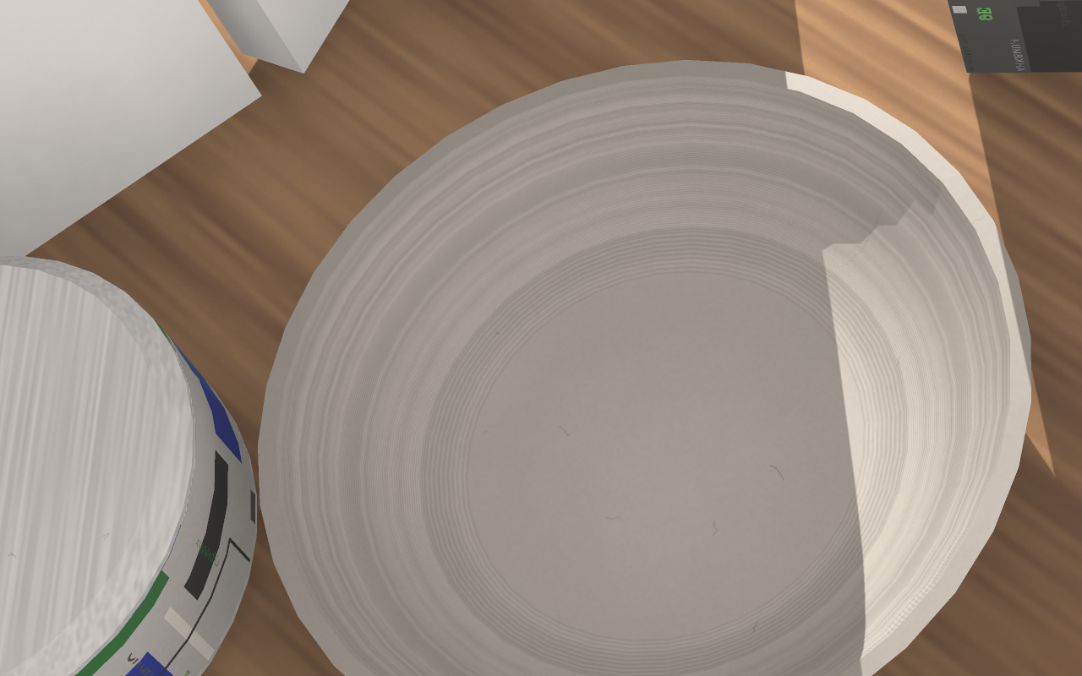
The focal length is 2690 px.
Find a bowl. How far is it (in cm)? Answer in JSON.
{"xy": [648, 389], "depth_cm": 42.8}
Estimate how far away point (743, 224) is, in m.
0.434
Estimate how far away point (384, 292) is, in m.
0.436
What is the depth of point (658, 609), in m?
0.409
